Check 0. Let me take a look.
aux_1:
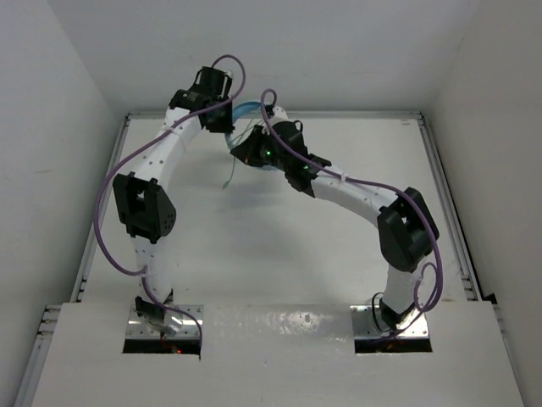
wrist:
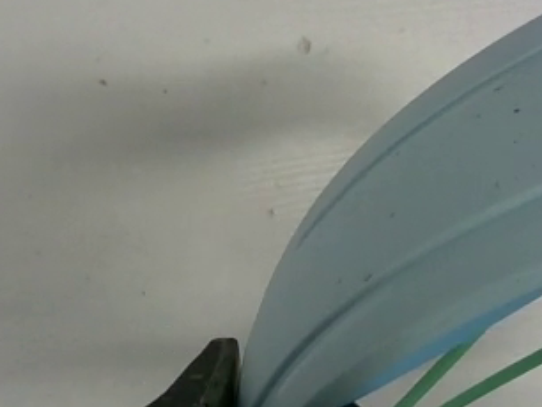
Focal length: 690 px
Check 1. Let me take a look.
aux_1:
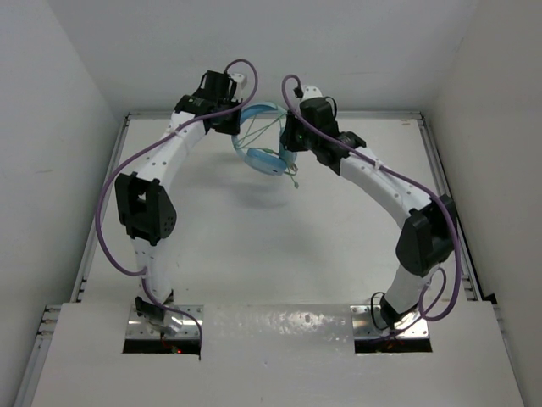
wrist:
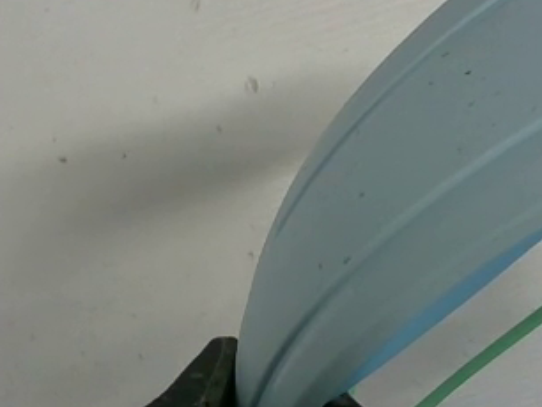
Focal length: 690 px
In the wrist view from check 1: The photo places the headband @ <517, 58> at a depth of 8cm.
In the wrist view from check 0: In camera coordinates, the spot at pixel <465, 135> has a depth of 8cm.
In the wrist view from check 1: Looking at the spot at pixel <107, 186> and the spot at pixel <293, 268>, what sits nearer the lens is the spot at pixel <293, 268>.
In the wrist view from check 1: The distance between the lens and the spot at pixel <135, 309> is 34cm.
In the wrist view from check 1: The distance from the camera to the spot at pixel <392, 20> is 35cm.
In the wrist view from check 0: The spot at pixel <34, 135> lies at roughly 33cm from the camera.
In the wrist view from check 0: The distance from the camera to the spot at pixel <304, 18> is 34cm.
